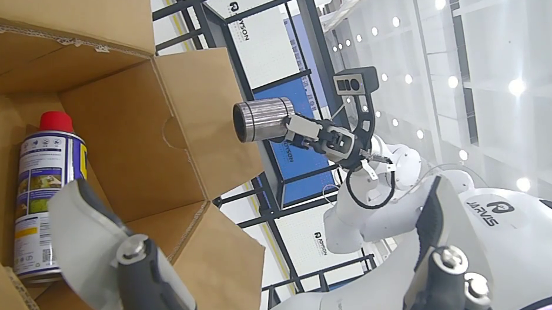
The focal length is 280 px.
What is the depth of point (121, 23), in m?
0.310
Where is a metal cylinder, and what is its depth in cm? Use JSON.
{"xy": [258, 120], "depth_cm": 36.3}
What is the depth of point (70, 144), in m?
0.311
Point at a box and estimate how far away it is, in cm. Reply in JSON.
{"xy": [44, 4], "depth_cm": 20.2}
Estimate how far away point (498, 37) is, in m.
4.467
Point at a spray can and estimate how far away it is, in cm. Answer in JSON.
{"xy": [52, 157], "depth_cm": 29.2}
